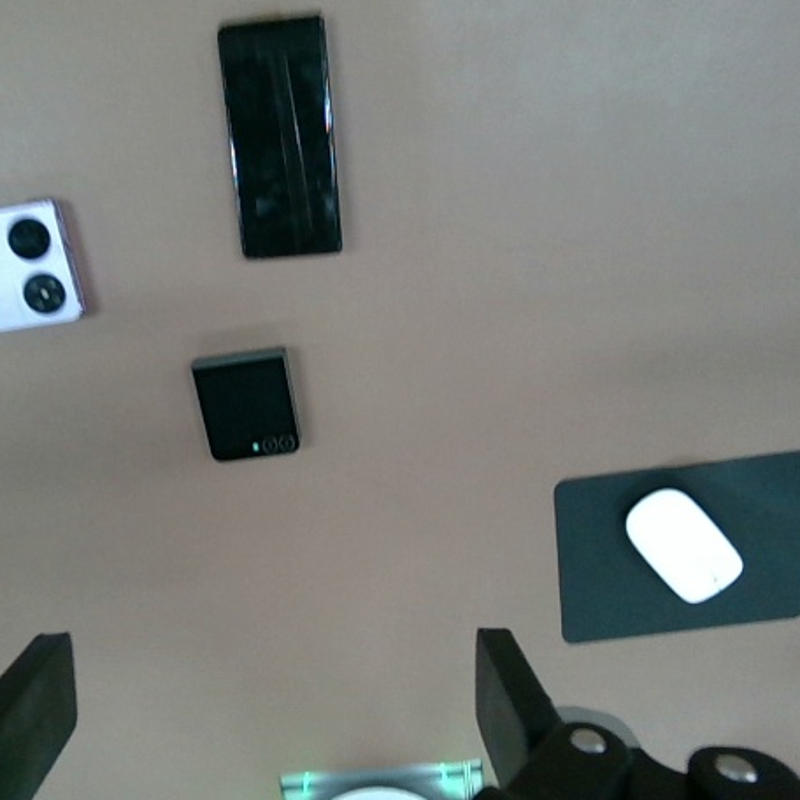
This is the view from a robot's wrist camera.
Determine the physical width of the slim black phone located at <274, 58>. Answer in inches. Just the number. 2.8
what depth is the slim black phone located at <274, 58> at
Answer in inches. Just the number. 17.5
